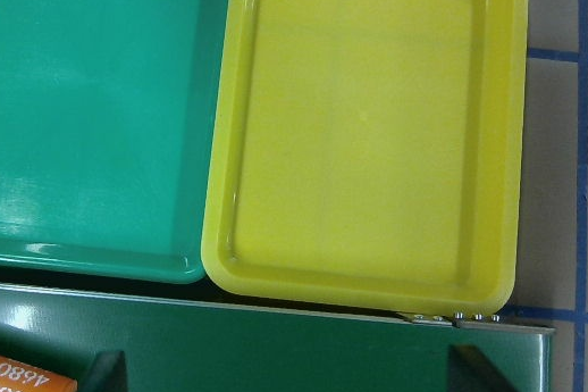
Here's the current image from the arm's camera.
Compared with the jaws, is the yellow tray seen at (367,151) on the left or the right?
right
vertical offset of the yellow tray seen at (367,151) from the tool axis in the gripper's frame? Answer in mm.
up by 39
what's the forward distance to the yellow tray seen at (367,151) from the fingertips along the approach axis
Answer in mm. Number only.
318
